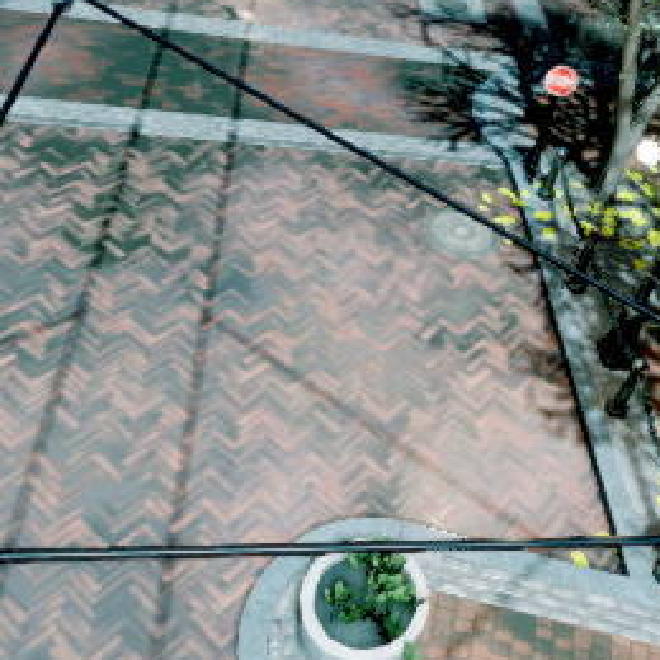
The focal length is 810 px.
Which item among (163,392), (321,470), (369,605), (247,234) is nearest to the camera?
(369,605)

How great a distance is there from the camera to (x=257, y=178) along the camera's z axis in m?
11.5

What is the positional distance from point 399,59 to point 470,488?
29.1 ft

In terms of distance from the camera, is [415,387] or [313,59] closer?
[415,387]

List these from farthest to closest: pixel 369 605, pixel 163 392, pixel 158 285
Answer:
pixel 158 285 > pixel 163 392 > pixel 369 605

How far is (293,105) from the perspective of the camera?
12903 millimetres

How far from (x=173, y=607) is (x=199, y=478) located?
4.12 feet

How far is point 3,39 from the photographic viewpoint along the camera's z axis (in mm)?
13336

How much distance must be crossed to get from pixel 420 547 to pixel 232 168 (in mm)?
10022

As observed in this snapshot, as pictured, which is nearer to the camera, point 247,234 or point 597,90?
point 247,234

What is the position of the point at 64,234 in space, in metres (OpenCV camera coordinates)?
(-3.03, -1.19, 10.43)

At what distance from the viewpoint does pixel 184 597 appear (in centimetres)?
744

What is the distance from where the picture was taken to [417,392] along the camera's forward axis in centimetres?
912

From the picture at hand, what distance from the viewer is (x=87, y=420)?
28.3 ft

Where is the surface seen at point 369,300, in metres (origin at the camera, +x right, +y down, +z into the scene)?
(0.55, -0.39, 10.05)

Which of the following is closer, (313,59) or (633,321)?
(633,321)

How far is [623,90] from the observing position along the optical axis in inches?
403

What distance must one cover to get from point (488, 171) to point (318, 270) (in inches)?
141

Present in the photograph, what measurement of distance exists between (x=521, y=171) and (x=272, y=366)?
17.4ft

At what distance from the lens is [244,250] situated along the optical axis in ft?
34.5

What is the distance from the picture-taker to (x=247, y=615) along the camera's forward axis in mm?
7191

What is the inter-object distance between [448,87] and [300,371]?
7.00m

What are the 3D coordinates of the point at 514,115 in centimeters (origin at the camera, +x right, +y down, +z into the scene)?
(318, -371, 1336)
